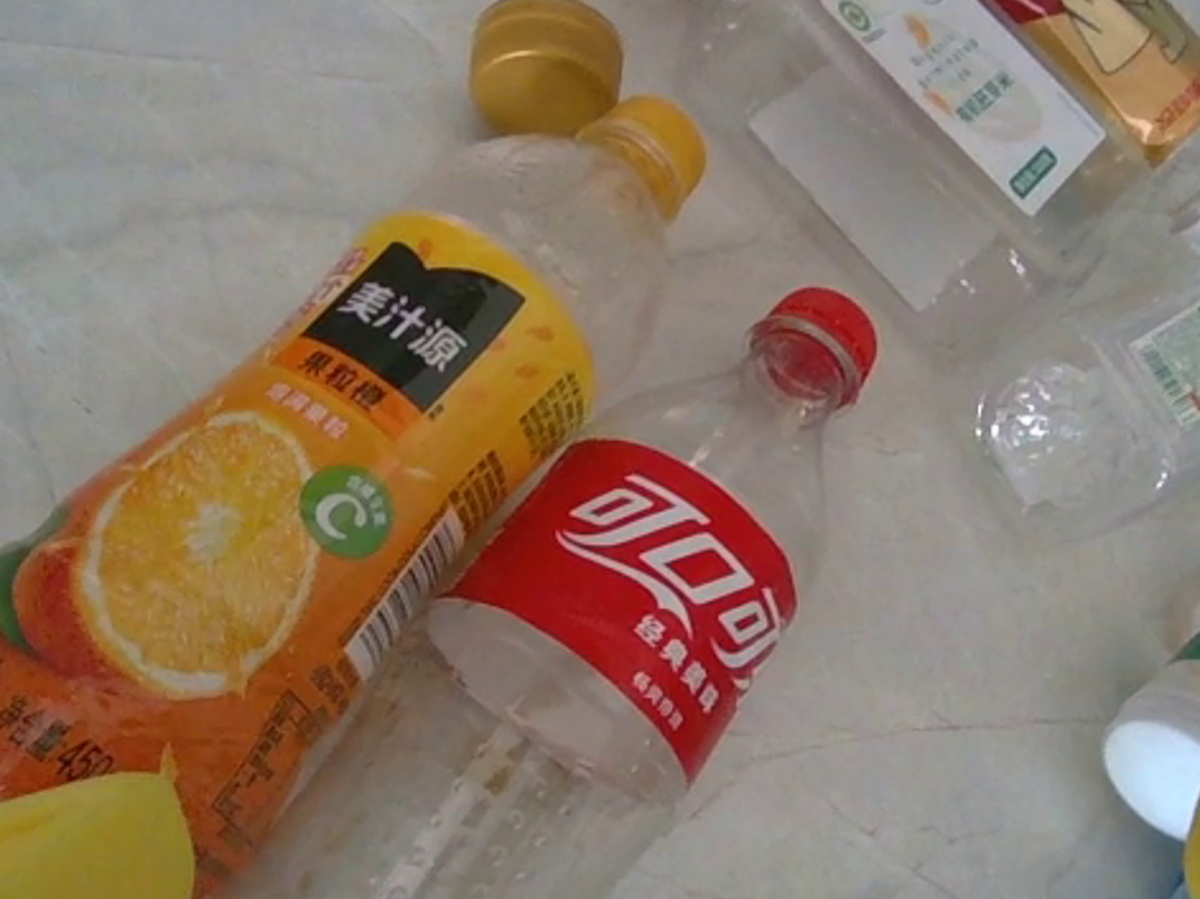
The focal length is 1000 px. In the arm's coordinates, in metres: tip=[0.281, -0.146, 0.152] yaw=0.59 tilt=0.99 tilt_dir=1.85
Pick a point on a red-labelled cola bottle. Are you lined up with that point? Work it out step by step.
Red-labelled cola bottle: pixel (643, 602)
Spot straight below the gripper: (447, 883)
Gap right in the image ≈ 0.026 m
Gap up in the image ≈ 0.045 m
Image right, in the arm's axes = (cos(yaw), sin(yaw)) = (cos(0.59), sin(0.59)) = (0.831, 0.556)
Image up, in the arm's axes = (-sin(yaw), cos(yaw)) = (-0.556, 0.831)
Move = gap right × image right + gap up × image up = 0.026 × (0.831, 0.556) + 0.045 × (-0.556, 0.831) = (-0.003, 0.052) m
Target = tip + move = (0.281, -0.146) + (-0.003, 0.052) = (0.278, -0.094) m
Distance to move = √((-0.003)² + 0.052²) = 0.052 m
Lined up (within 0.02 m)? 0.052 ≥ 0.02, so no
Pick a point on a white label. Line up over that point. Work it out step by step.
White label: pixel (946, 87)
Spot straight below the gripper: (447, 883)
Gap right in the image ≈ 0.121 m
Gap up in the image ≈ 0.216 m
Image right, in the arm's axes = (cos(yaw), sin(yaw)) = (cos(0.59), sin(0.59)) = (0.831, 0.556)
Image up, in the arm's axes = (-sin(yaw), cos(yaw)) = (-0.556, 0.831)
Move = gap right × image right + gap up × image up = 0.121 × (0.831, 0.556) + 0.216 × (-0.556, 0.831) = (-0.020, 0.247) m
Target = tip + move = (0.281, -0.146) + (-0.020, 0.247) = (0.261, 0.101) m
Distance to move = √((-0.020)² + 0.247²) = 0.248 m
Lined up before the move (within 0.02 m)? 0.248 ≥ 0.02, so no
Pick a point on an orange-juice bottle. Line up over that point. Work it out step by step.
Orange-juice bottle: pixel (261, 551)
Spot straight below the gripper: (447, 883)
Gap right in the image ≈ -0.039 m
Gap up in the image ≈ 0.046 m
Image right, in the arm's axes = (cos(yaw), sin(yaw)) = (cos(0.59), sin(0.59)) = (0.831, 0.556)
Image up, in the arm's axes = (-sin(yaw), cos(yaw)) = (-0.556, 0.831)
Move = gap right × image right + gap up × image up = -0.039 × (0.831, 0.556) + 0.046 × (-0.556, 0.831) = (-0.058, 0.017) m
Target = tip + move = (0.281, -0.146) + (-0.058, 0.017) = (0.223, -0.129) m
Distance to move = √((-0.058)² + 0.017²) = 0.060 m
Lined up before the move (within 0.02 m)? 0.060 ≥ 0.02, so no
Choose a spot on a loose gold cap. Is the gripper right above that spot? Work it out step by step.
Loose gold cap: pixel (546, 59)
Spot straight below the gripper: (447, 883)
Gap right in the image ≈ 0.005 m
Gap up in the image ≈ 0.189 m
Image right, in the arm's axes = (cos(yaw), sin(yaw)) = (cos(0.59), sin(0.59)) = (0.831, 0.556)
Image up, in the arm's axes = (-sin(yaw), cos(yaw)) = (-0.556, 0.831)
Move = gap right × image right + gap up × image up = 0.005 × (0.831, 0.556) + 0.189 × (-0.556, 0.831) = (-0.101, 0.160) m
Target = tip + move = (0.281, -0.146) + (-0.101, 0.160) = (0.180, 0.014) m
Distance to move = √((-0.101)² + 0.160²) = 0.189 m
Lined up (within 0.02 m)? 0.189 ≥ 0.02, so no
